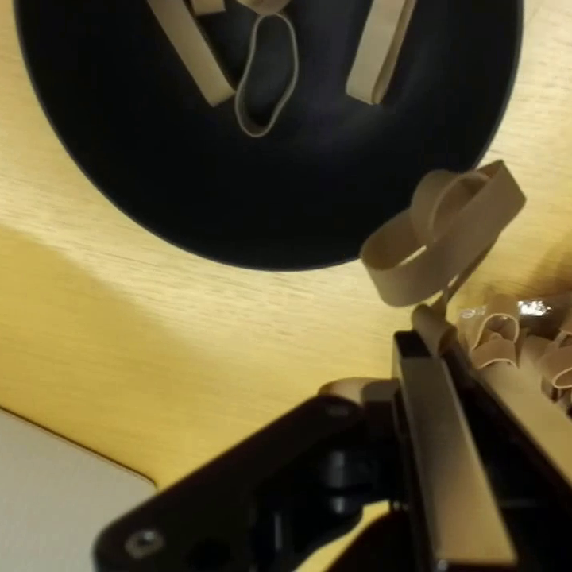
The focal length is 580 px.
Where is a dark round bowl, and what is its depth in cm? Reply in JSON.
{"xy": [272, 203], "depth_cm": 26.7}
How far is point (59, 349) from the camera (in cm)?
37.3
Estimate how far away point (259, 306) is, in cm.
34.1
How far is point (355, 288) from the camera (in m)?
0.329
